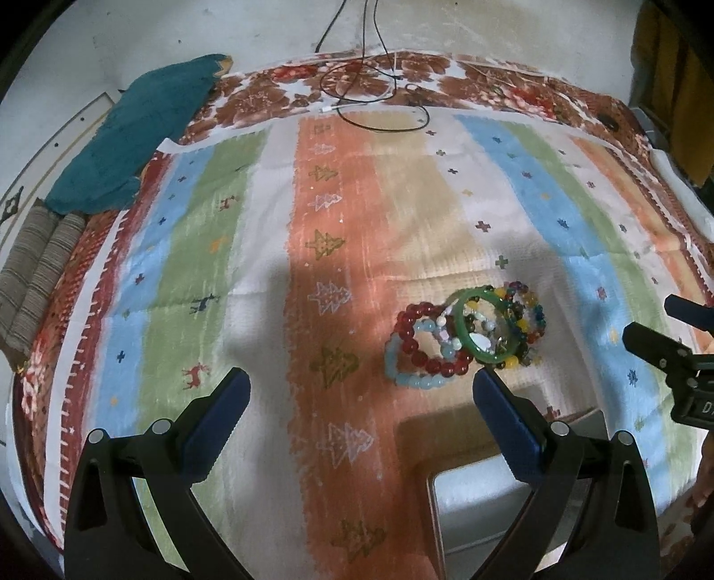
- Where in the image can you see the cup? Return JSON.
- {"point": null}
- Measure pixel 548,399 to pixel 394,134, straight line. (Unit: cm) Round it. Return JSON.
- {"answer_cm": 44}
